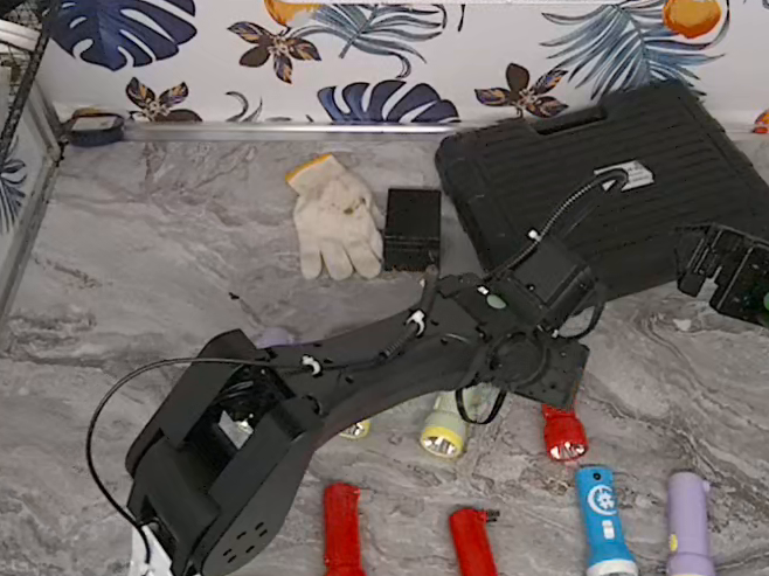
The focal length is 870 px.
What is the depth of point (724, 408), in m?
0.974
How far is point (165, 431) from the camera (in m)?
0.541
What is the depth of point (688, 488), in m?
0.889
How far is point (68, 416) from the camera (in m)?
0.973
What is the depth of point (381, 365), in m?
0.581
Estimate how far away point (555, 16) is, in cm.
114.0
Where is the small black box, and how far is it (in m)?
(413, 238), 1.067 m
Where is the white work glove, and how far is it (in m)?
(339, 228), 1.125 m
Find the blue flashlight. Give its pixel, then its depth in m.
(611, 560), 0.835 m
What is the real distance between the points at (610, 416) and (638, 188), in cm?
28.8
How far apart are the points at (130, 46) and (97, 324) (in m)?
0.388
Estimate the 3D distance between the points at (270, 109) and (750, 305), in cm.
77.9
